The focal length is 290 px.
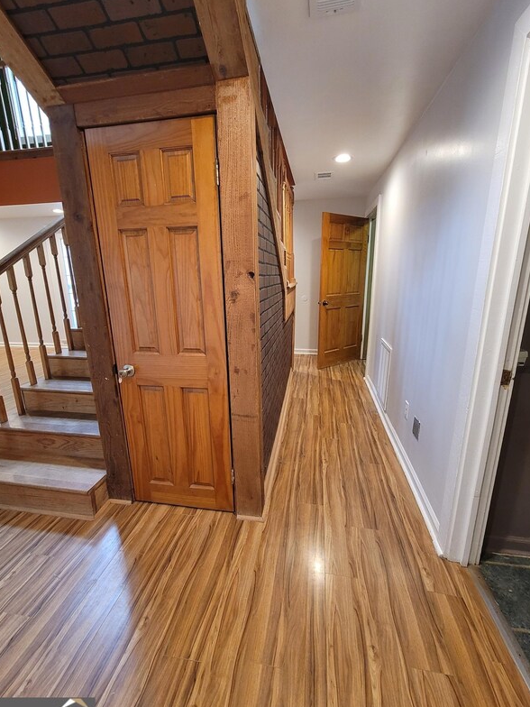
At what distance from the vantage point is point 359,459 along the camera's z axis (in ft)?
7.23

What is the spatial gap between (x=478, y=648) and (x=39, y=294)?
687cm

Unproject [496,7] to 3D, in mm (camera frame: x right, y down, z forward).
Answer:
(900, -1346, 1111)

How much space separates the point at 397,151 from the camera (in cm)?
252

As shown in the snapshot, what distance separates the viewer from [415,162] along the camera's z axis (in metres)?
2.04

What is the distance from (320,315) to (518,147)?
2.94 meters

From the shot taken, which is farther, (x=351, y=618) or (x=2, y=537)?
(x=2, y=537)

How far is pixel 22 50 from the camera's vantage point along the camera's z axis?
1.20 metres

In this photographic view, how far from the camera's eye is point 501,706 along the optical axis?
3.04ft

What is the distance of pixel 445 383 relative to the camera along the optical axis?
4.87 feet

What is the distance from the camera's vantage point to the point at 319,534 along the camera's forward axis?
5.15 feet

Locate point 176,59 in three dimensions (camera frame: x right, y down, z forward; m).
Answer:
(-0.37, -1.23, 1.21)

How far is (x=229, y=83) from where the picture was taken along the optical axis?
120 cm

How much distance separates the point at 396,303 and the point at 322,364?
5.79ft

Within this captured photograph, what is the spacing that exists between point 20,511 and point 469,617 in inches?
93.6

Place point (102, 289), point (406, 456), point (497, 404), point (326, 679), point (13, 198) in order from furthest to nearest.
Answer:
point (13, 198) → point (406, 456) → point (102, 289) → point (497, 404) → point (326, 679)

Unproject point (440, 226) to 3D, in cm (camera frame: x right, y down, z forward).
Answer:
(98, -71, 161)

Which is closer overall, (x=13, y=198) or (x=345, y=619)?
(x=345, y=619)

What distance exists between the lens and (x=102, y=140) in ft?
4.51

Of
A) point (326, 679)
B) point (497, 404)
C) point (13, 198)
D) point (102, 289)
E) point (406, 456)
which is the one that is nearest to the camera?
point (326, 679)

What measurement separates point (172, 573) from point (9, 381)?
3433 millimetres

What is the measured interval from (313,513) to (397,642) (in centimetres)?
67

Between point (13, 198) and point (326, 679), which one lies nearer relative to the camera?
point (326, 679)
